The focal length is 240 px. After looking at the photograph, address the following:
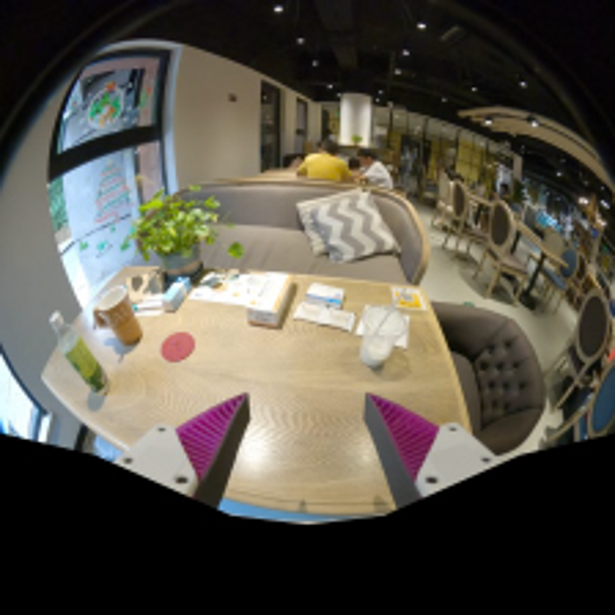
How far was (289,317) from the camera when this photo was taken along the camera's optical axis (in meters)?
0.594

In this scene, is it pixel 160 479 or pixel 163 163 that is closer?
pixel 160 479

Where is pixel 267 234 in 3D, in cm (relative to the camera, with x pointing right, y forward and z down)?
(-26.5, 147.9, -45.8)

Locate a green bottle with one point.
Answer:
[86,361]

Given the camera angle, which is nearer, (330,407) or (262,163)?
(330,407)

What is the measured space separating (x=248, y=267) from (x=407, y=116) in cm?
604.1

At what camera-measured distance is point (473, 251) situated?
2930 mm

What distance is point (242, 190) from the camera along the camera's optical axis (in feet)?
4.876

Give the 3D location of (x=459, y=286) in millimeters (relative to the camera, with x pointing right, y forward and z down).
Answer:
(1566, 2132, -200)

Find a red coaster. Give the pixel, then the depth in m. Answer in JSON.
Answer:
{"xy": [179, 347], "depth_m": 0.494}

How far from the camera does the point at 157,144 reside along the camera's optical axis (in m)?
1.310

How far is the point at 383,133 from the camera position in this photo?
4.597 meters

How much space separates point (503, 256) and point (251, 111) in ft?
11.678

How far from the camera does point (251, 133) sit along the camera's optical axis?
8.640 feet

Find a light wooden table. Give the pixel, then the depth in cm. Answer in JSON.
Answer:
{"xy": [275, 385], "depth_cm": 44.0}

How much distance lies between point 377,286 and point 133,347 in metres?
0.714

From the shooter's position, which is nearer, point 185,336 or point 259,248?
point 185,336

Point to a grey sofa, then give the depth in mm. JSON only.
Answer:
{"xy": [275, 221], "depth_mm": 1557}

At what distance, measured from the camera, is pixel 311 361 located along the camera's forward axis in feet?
1.613

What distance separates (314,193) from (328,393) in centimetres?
133.3

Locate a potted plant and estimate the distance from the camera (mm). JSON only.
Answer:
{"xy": [177, 226], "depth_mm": 566}

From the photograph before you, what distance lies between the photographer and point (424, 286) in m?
2.094

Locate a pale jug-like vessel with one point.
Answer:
[380, 333]
